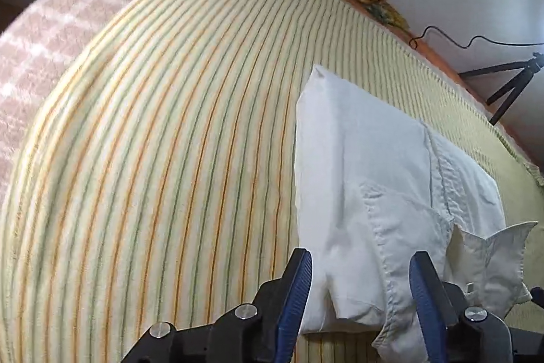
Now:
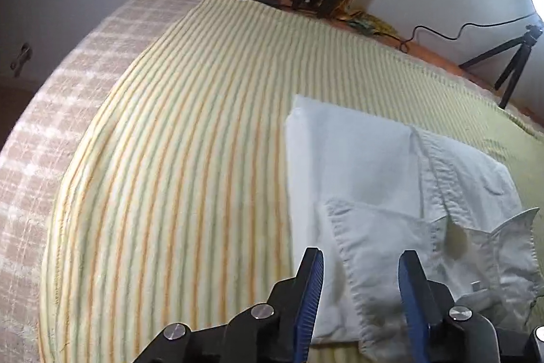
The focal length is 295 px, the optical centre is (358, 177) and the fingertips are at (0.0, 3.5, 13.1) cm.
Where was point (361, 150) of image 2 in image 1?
[380, 136]
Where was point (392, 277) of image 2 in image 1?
[407, 273]
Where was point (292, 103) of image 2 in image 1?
[307, 72]
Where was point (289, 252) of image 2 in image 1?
[288, 233]
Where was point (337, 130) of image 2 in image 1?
[358, 111]
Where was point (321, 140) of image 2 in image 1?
[343, 118]
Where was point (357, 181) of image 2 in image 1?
[375, 167]
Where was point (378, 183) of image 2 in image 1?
[393, 173]
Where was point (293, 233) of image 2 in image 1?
[295, 213]
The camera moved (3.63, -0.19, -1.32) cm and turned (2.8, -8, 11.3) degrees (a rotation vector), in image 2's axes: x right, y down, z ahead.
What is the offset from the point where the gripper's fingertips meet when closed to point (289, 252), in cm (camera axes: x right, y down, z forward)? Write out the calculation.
Match in image 1: (288, 233)
Lens distortion: small
With the camera's turn undone = (288, 233) rotated by (-2.8, 8, -11.3) degrees = (343, 255)
Parallax in x = 343 - 289 = 54 px
Pixels from centre = 343 - 358 = -15 px
Depth = (focal length * move right - pixels from centre * move ahead) / parallax = (295 * 3.63 - (-15) * (-1.32)) / 54 = (1070.85 - 19.8) / 54 = 1051.05 / 54 = 19.5 cm
Right of the camera: about -4.8 cm
Down from the camera: about 5.1 cm
From the fingertips = (right, down, depth) - fingertips = (-4.8, 5.1, 19.5) - (0.0, 3.5, 13.1) = (-4.8, 1.6, 6.4) cm
Between the fingers? no
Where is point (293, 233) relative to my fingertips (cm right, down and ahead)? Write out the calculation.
Match in image 1: (295, 213)
Lens distortion: small
With the camera's turn undone = (295, 213) rotated by (-2.8, 8, -11.3) degrees = (346, 234)
Parallax in x = 346 - 293 = 53 px
Pixels from centre = 346 - 358 = -12 px
Depth = (focal length * move right - pixels from centre * move ahead) / parallax = (295 * 3.63 - (-12) * (-1.32)) / 53 = (1070.85 - 15.84) / 53 = 1055.01 / 53 = 19.9 cm
Right of the camera: about -4.5 cm
Down from the camera: about 3.9 cm
From the fingertips = (right, down, depth) - fingertips = (-4.5, 3.9, 19.9) - (0.0, 3.5, 13.1) = (-4.5, 0.4, 6.8) cm
Between the fingers? no
